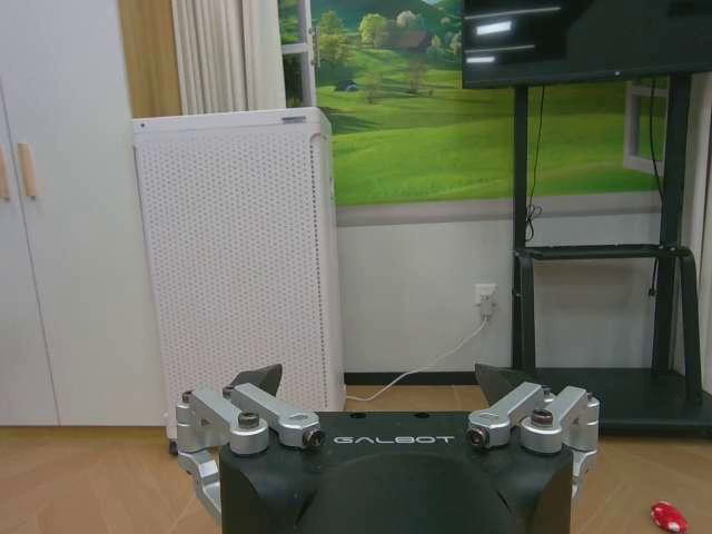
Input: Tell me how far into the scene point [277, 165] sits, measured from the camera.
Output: Its depth is about 4.1 feet.
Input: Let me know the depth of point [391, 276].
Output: The depth is 5.9 feet.
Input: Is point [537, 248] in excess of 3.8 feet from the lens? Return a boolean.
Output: true
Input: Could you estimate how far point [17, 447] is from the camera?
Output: That's 4.9 feet.
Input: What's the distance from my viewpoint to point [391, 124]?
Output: The camera is 5.6 feet from point [391, 124].
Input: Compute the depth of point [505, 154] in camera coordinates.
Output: I'd estimate 5.5 feet.
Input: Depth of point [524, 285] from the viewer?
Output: 4.9 feet from the camera.
